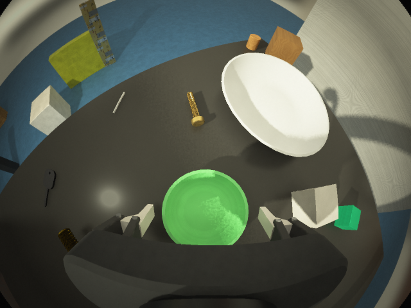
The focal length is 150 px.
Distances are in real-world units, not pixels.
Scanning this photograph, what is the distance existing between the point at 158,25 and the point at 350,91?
2108 mm

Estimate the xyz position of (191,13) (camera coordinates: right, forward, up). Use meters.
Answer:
(-0.205, 1.604, 2.098)

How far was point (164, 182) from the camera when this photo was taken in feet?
0.522

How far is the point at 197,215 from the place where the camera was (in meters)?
0.149

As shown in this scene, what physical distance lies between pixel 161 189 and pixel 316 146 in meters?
0.196

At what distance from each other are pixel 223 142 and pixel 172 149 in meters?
0.060

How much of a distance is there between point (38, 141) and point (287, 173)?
1.852 meters

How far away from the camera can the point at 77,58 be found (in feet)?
2.754

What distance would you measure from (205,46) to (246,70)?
59.75 inches

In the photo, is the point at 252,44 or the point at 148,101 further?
the point at 252,44

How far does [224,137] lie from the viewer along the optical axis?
182mm

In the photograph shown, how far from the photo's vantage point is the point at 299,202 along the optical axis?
151 millimetres

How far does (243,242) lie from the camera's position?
0.487ft

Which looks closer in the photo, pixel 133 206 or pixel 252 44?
pixel 133 206

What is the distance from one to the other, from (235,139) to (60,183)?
0.797ft

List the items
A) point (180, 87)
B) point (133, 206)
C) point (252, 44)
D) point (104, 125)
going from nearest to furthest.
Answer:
point (133, 206) → point (104, 125) → point (180, 87) → point (252, 44)

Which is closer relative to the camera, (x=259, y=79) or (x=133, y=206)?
(x=133, y=206)

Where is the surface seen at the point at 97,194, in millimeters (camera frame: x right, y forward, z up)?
(-126, 145, -48)

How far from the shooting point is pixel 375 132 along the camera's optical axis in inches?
9.97

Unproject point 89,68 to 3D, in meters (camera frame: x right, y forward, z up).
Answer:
(-1.117, 1.021, 0.826)

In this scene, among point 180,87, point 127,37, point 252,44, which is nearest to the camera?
point 180,87

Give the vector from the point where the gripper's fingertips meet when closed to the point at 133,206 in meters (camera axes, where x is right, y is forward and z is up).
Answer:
(-0.079, 0.013, -0.002)

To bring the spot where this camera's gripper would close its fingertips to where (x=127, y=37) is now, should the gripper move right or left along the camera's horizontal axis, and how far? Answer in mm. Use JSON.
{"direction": "left", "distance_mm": 932}

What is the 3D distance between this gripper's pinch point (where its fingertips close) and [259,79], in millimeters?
207

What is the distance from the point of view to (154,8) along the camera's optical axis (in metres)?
1.620

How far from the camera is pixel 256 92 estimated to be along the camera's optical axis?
0.673ft
